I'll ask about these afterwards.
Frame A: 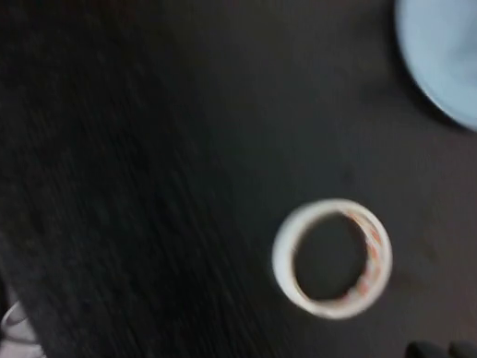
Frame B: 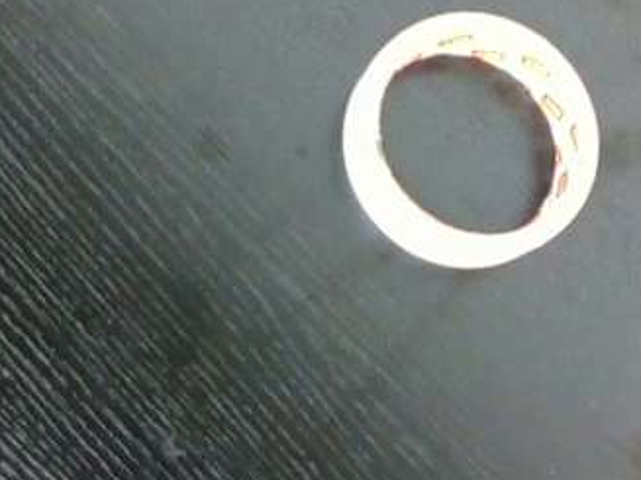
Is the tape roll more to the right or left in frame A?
right

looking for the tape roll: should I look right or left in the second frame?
right

